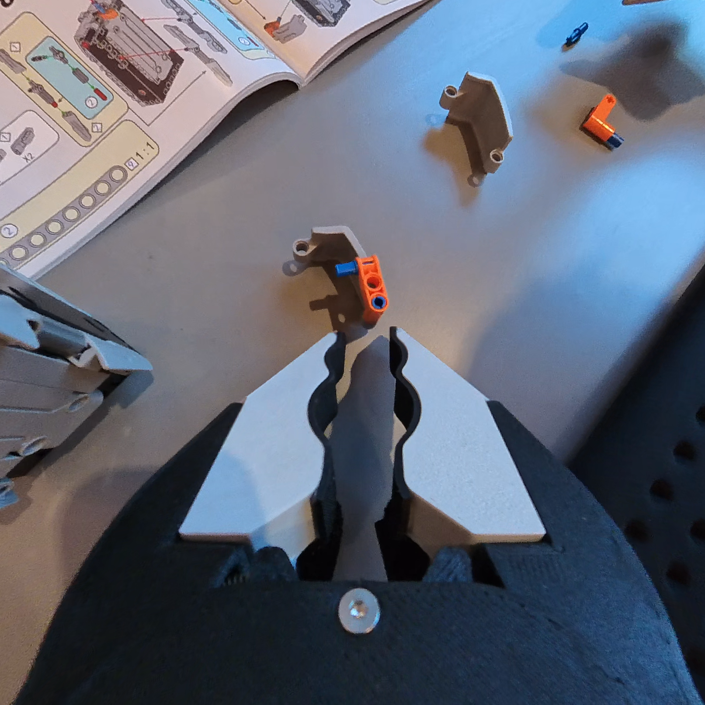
[request] How far does the camera sit from the surface at <61, 162>?
(A) 16 cm (B) 8 cm (C) 2 cm (D) 4 cm
[reply] A
[request] What depth does the camera see the surface at <512, 214> at?
(A) 11 cm (B) 18 cm
[reply] B
[request] Estimate the camera's range to the surface at <180, 532>.
(A) 13 cm (B) 6 cm
[reply] B
[request] So how much further back is the surface at <627, 88> than the surface at <124, 178>, then?
(A) 1 cm (B) 12 cm (C) 3 cm (D) 6 cm
[reply] D
